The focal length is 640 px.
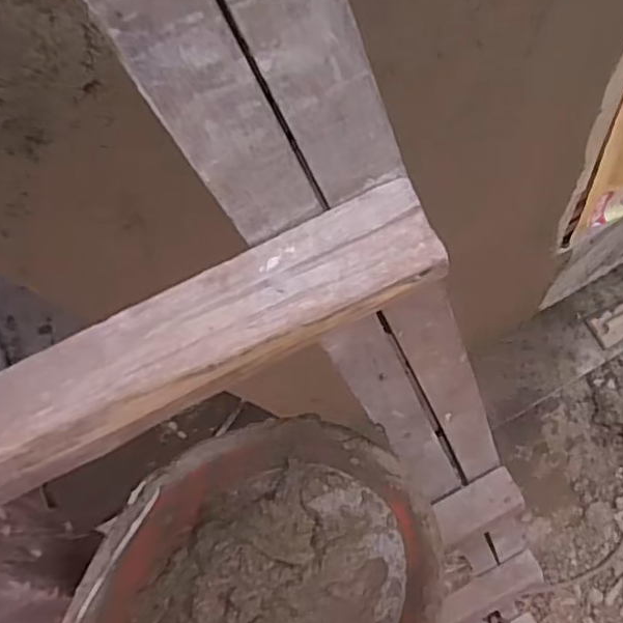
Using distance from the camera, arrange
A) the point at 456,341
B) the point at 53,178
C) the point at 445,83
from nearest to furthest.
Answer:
the point at 456,341
the point at 53,178
the point at 445,83

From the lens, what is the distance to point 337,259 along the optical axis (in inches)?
11.71

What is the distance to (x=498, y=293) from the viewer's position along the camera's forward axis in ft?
6.14

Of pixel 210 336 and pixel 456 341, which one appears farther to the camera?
pixel 456 341

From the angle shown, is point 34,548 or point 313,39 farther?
point 34,548

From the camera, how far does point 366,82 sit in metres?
0.26

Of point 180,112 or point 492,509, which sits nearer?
point 180,112

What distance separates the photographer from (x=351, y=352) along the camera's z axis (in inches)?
15.45

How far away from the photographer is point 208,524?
0.55 meters

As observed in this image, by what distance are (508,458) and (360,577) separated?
1.78m

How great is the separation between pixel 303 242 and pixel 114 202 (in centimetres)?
45.1

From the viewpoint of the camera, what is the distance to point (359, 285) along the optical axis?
0.29 metres

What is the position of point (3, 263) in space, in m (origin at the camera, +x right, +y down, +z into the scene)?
(-0.280, -0.044, 0.704)

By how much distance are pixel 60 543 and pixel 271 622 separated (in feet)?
0.52

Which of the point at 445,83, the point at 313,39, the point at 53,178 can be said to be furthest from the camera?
the point at 445,83

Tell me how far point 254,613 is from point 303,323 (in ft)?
1.02

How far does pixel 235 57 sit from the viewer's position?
0.24 meters

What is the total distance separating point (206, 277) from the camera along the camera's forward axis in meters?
0.30

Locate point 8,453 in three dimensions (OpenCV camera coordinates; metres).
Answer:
(-0.114, 0.057, 0.289)

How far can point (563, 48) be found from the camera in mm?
834

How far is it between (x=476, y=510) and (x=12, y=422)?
16.75 inches

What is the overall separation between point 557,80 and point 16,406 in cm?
85.9

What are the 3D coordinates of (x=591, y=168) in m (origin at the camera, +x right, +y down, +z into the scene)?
(0.582, -0.297, 1.238)
